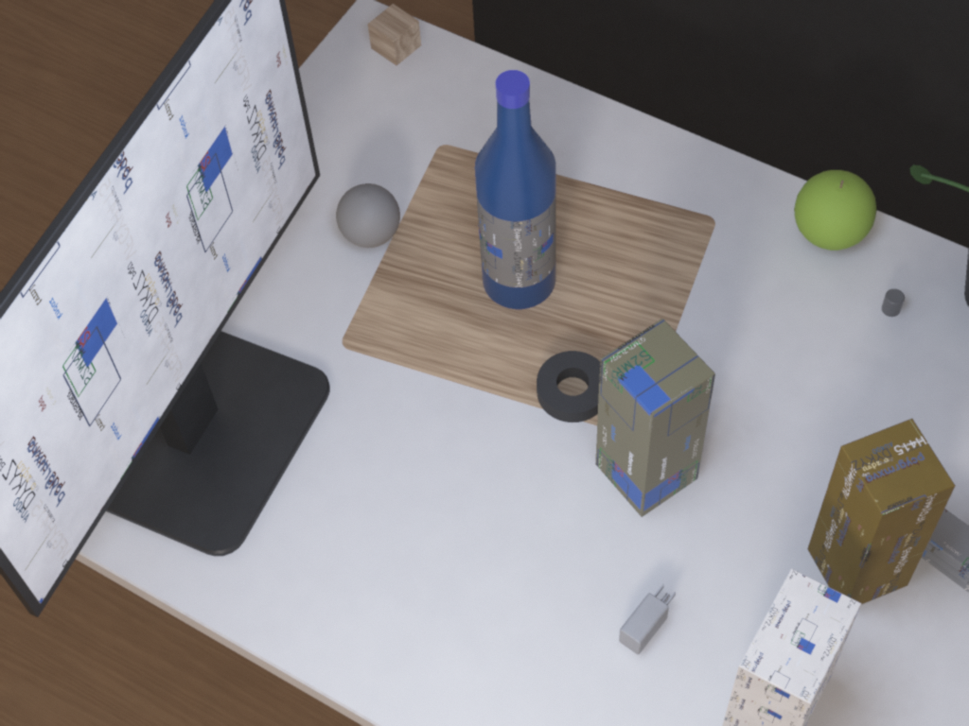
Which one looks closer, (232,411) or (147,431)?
(147,431)

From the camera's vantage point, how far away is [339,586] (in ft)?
4.767

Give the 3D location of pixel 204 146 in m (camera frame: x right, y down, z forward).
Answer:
(-0.232, -0.180, 1.305)

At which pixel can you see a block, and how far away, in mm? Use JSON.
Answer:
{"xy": [395, 34], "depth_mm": 1755}

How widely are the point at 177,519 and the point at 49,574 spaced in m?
0.189

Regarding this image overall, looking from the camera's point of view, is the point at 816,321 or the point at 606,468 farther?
the point at 816,321

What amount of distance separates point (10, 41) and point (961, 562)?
6.314ft

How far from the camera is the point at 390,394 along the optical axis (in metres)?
1.559

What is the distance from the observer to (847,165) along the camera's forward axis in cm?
201.5

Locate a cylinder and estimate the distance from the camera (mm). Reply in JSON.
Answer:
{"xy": [892, 302], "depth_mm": 1563}

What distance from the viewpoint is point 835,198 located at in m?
1.572

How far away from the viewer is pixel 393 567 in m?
1.461

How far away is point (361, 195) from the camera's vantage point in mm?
1606

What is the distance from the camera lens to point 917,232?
163.7 centimetres

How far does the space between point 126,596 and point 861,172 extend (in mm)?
1128

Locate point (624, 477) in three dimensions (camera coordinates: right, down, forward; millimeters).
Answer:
(129, 107, 1459)

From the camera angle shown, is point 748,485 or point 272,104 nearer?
point 272,104

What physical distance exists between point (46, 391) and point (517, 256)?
50.4cm

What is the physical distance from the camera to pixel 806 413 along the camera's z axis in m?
1.530
